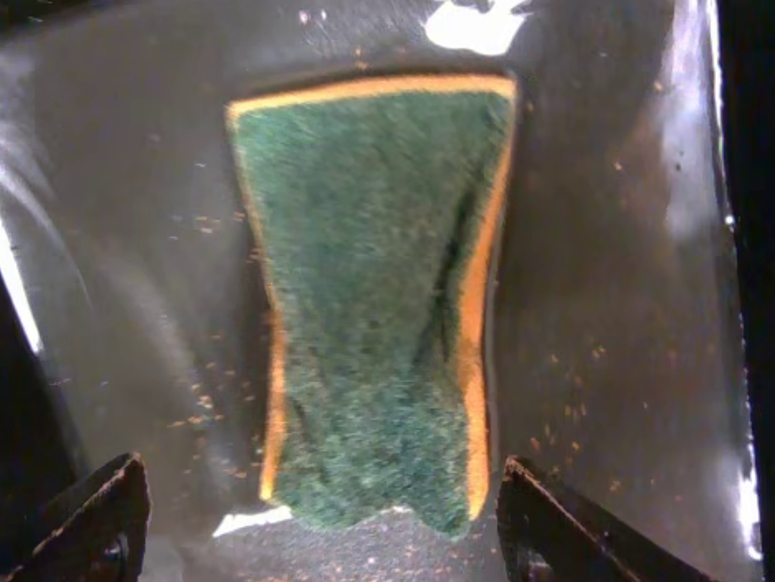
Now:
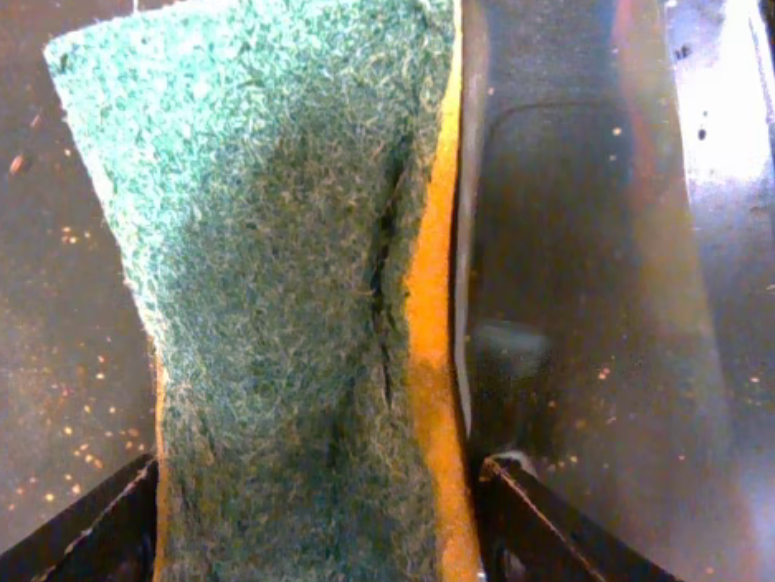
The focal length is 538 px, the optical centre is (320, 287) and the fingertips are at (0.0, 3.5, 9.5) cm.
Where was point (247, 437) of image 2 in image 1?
[353, 380]
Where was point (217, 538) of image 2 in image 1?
[326, 444]
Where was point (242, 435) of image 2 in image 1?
[350, 379]
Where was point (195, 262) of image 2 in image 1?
[328, 267]
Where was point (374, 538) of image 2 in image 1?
[427, 449]
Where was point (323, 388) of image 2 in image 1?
[405, 351]
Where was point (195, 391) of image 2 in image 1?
[317, 348]
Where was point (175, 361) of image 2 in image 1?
[302, 328]
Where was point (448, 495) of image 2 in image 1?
[477, 425]
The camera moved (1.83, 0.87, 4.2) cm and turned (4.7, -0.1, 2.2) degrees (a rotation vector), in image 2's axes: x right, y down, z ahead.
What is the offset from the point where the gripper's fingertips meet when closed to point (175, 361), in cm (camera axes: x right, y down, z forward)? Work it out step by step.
Match in image 1: (302, 328)
Lens distortion: small
With the camera's turn undone = (302, 328) rotated by (-4.7, 0.1, -2.2) degrees = (305, 373)
Parallax in x = 305 - 175 = 130 px
Pixels from centre = 305 - 320 = -15 px
Depth = (focal length * move right - pixels from centre * move ahead) / parallax = (538 * 1.83 - (-15) * 4.2) / 130 = (984.54 - (-63)) / 130 = 1047.54 / 130 = 8.1 cm
Right of the camera = (x - centre x) * depth / focal length = (175 - 320) * 8.1 / 538 = -2.2 cm
Down from the camera = (y - centre y) * depth / focal length = (361 - 287) * 8.1 / 538 = 1.1 cm
Offset = (right, down, depth) - fingertips = (-2.2, 1.1, 8.1) - (0.0, 3.5, 9.5) = (-2.2, -2.4, -1.4) cm
Would the fingertips close on that exact spot? no
